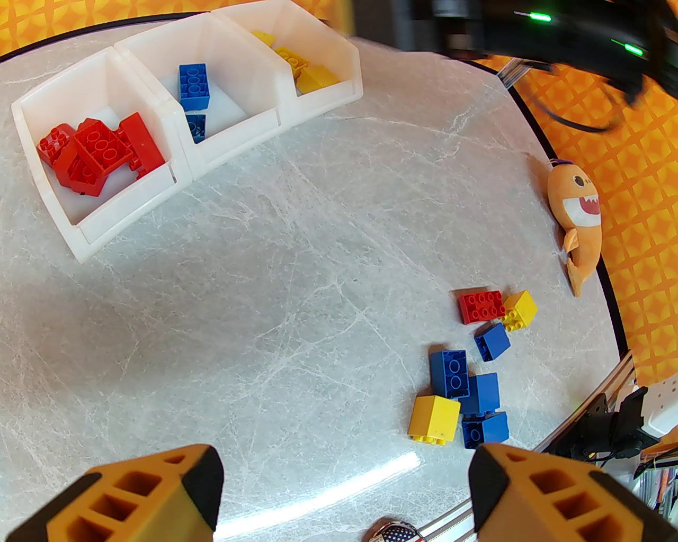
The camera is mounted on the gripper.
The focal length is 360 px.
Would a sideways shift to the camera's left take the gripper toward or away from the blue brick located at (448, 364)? away from
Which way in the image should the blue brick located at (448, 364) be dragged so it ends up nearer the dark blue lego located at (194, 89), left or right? left
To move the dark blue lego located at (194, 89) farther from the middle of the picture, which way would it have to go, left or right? left
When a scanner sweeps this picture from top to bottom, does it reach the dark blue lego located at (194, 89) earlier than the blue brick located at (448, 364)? yes
